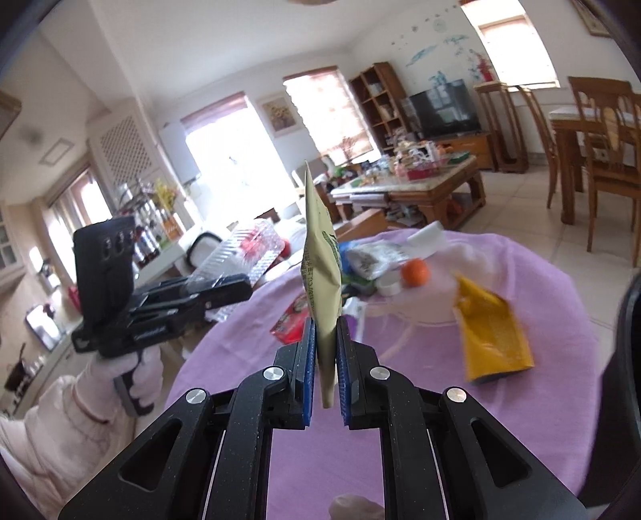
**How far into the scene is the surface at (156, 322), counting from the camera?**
0.13 m

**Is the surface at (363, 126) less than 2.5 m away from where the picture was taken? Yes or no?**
no

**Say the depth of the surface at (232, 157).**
3.08 m

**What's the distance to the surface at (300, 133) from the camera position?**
3.40 m

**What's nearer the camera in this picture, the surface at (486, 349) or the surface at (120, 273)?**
the surface at (120, 273)

